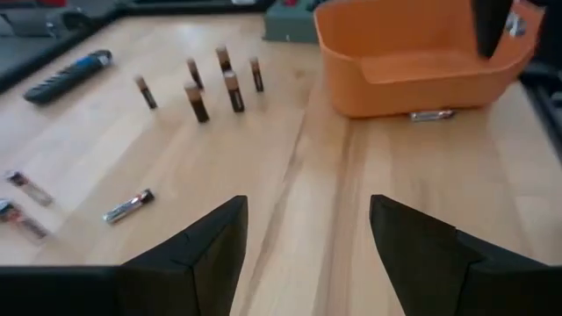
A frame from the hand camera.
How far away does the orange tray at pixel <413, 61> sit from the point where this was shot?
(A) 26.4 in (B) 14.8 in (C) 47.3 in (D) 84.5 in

B

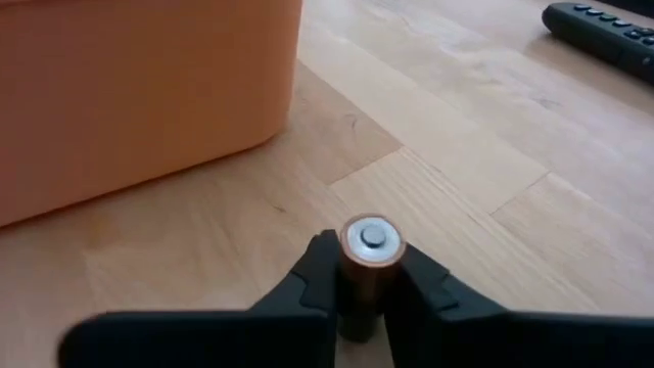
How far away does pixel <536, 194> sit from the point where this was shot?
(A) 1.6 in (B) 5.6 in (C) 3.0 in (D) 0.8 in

B

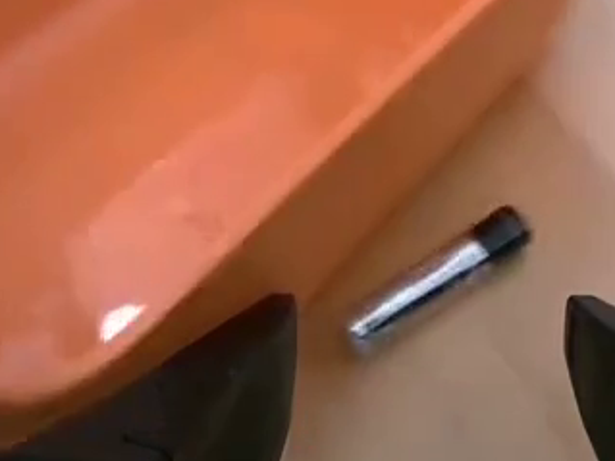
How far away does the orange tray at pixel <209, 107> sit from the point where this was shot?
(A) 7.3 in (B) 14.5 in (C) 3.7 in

A

